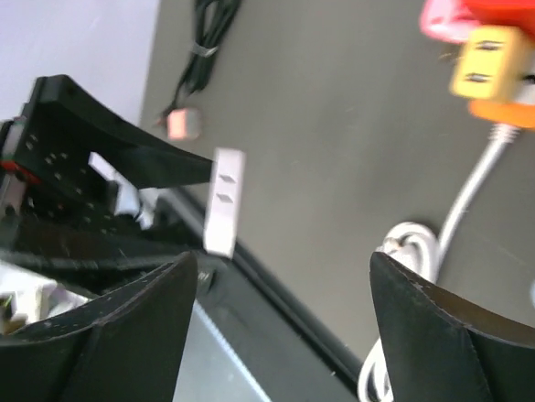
**Question:** To reach the yellow plug, does the white plastic socket block located at <220, 232> need to go left or right, judging by the image?
(A) right
(B) left
**Answer:** A

**Question:** Which vertical direction in the frame gets the white plastic socket block located at <220, 232> over to the yellow plug?
(A) up
(B) down
**Answer:** A

**Question:** Looking at this image, if the gripper moves 8 cm forward, will the fingertips stop short of the white plastic socket block located at <220, 232>?
(A) No
(B) Yes
**Answer:** A

